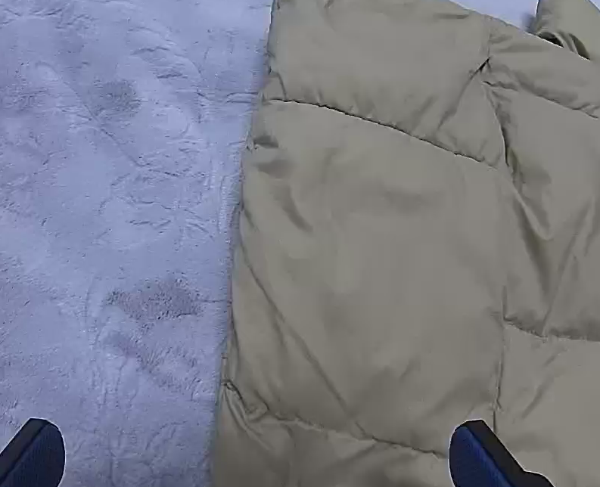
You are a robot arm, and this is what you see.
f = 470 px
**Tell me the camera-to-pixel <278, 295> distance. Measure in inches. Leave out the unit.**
6.3

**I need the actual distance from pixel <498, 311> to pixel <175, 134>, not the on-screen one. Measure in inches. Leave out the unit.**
6.4

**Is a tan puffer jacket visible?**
Yes.

